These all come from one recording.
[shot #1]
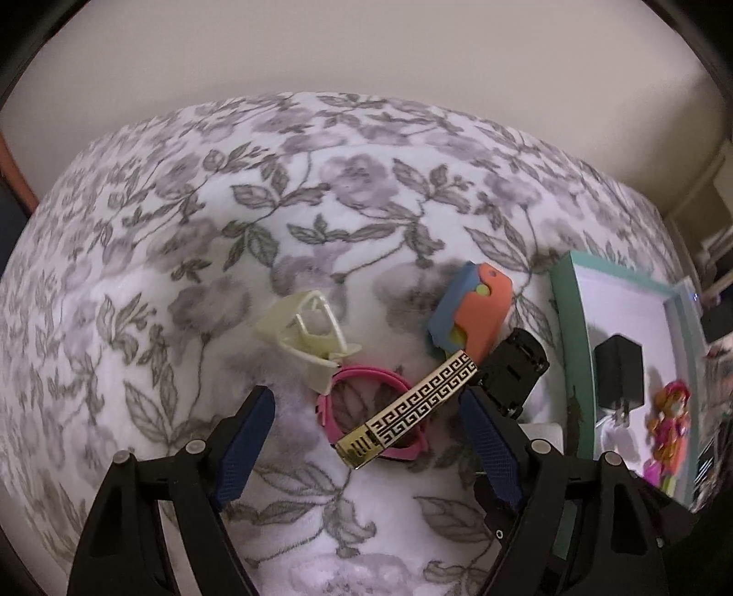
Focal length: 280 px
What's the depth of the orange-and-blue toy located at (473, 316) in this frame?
Maybe 16.1 centimeters.
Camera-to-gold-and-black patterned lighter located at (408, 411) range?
Somewhere near 12.3 centimeters.
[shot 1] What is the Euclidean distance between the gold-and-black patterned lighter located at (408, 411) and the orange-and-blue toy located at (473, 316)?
Looks like 7.3 centimeters.
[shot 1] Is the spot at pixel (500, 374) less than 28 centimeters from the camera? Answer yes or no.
Yes.
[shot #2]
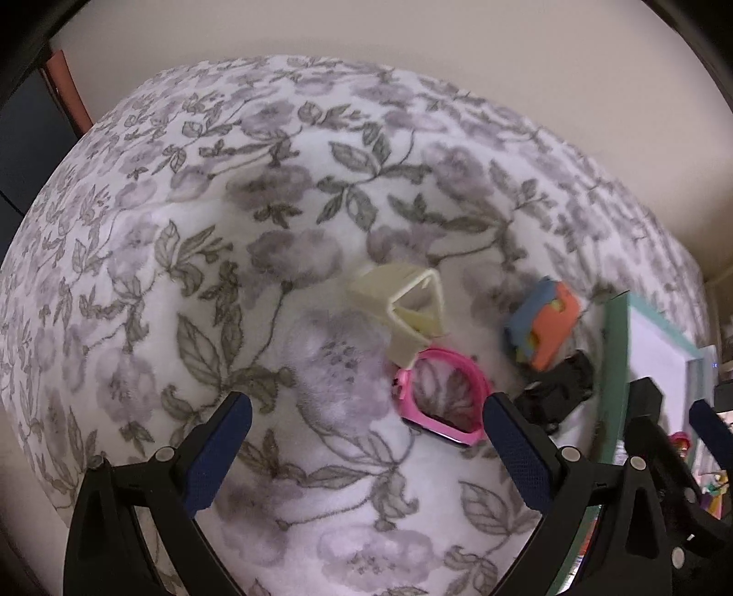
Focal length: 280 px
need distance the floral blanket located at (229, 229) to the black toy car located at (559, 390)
It's about 25.3 centimeters.
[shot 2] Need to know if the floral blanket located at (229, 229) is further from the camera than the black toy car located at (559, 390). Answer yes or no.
Yes.
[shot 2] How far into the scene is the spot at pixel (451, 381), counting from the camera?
16.4 centimeters.
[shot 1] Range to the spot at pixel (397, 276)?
It's roughly 19.1 centimeters from the lens.
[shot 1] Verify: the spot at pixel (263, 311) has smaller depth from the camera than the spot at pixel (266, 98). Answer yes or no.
Yes.
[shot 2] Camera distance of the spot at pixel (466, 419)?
Its depth is about 15.7 centimeters.
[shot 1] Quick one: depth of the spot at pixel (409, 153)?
I'd estimate 24.7 centimeters.
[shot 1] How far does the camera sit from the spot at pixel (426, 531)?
12.7 centimeters.
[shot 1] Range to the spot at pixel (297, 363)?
It's roughly 16.5 centimeters from the lens.
